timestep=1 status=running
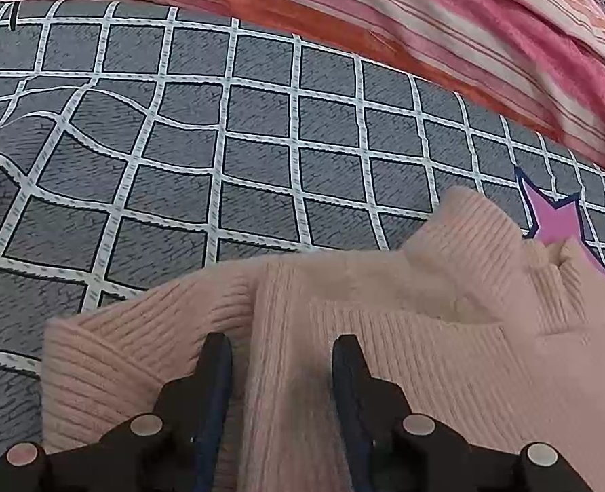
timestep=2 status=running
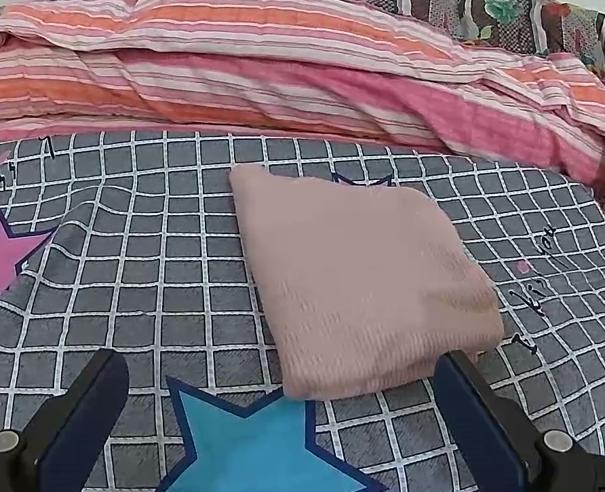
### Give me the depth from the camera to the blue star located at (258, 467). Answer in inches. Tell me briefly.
About 10.3in from the camera.

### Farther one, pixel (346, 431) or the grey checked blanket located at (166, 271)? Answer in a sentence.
The grey checked blanket located at (166, 271) is the farther one.

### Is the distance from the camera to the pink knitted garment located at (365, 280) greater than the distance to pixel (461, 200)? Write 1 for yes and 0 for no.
0

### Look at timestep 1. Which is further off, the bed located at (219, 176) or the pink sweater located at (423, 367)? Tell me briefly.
Probably the bed.

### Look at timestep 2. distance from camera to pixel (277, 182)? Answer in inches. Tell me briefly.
Approximately 18.1in.

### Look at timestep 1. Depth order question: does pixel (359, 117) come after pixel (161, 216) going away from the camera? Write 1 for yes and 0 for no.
1

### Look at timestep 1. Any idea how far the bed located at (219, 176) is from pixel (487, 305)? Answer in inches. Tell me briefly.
Estimated: 5.5in.

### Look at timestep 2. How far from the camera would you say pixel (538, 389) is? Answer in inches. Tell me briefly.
About 12.5in from the camera.

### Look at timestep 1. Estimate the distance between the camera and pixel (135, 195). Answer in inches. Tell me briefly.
6.7in, roughly.

